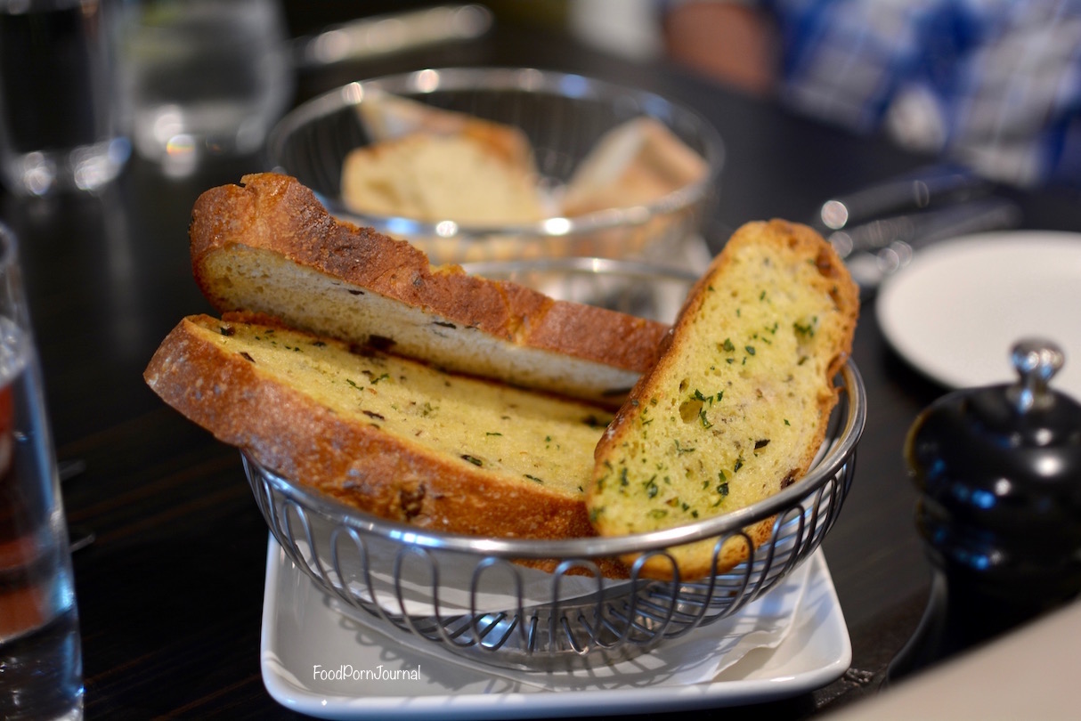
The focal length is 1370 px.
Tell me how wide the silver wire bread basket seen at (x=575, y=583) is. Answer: 14.9 cm.
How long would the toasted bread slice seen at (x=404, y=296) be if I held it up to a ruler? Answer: 14.5 cm.
